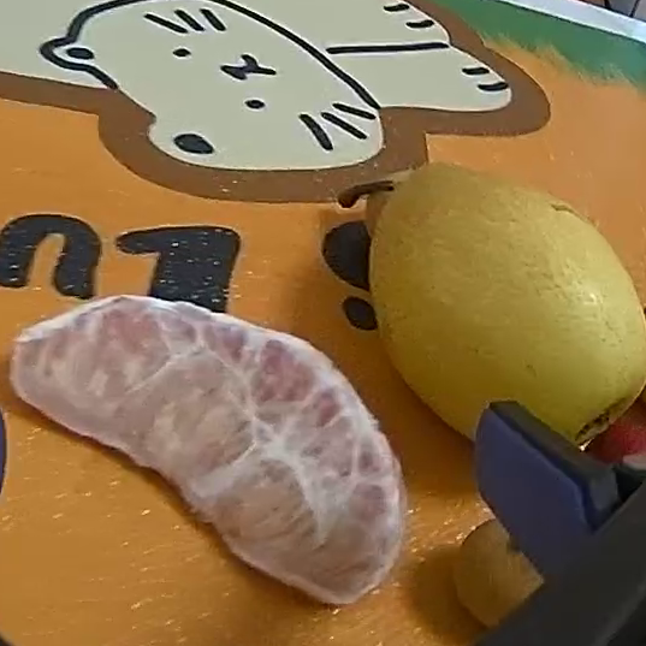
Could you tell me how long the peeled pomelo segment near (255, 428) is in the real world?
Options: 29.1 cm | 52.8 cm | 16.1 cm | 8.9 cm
8.9 cm

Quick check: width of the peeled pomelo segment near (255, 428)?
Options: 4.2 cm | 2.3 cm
4.2 cm

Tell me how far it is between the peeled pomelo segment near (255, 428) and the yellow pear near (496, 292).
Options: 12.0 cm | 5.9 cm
5.9 cm

